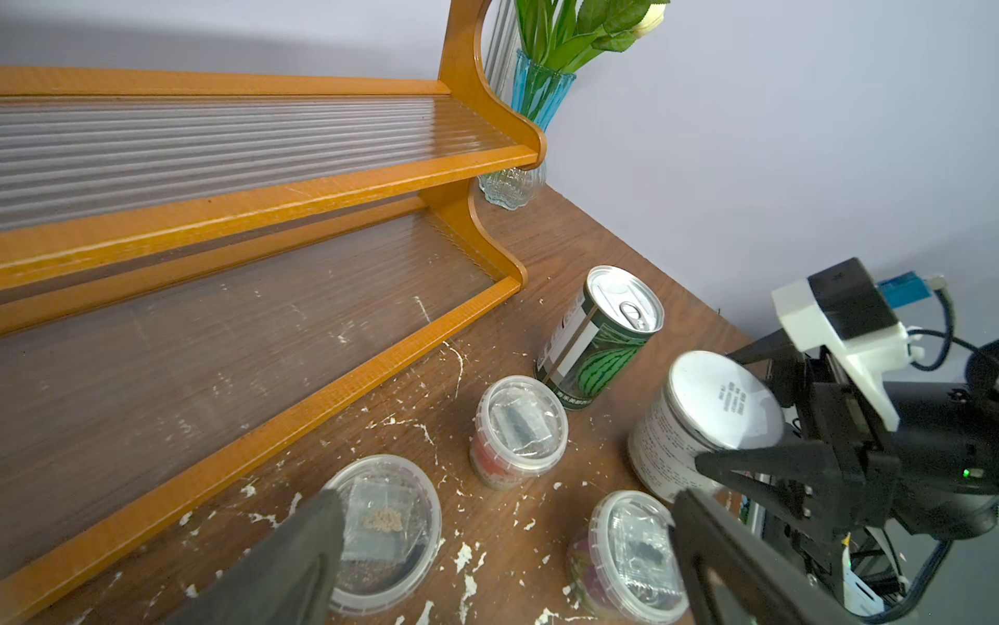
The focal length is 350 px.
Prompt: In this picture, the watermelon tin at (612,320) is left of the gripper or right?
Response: Right.

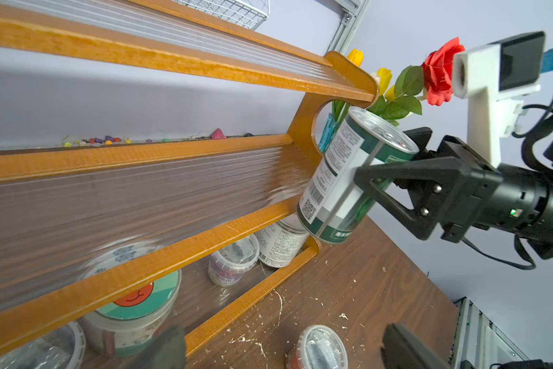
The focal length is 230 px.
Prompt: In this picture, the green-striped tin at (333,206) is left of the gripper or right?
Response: Right.

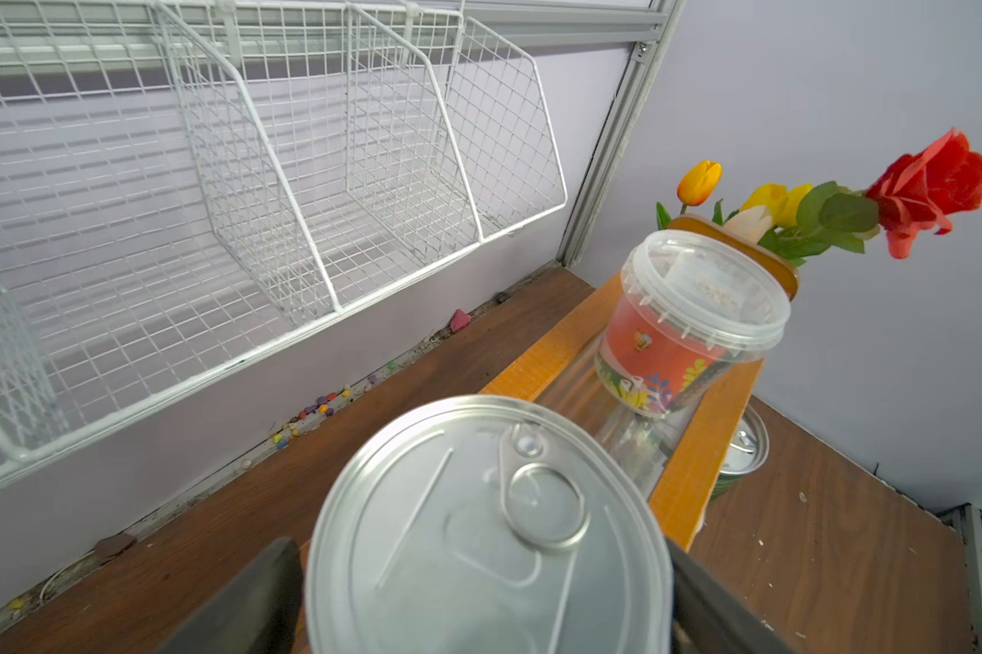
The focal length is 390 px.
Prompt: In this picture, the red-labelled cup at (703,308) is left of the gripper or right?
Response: Right.

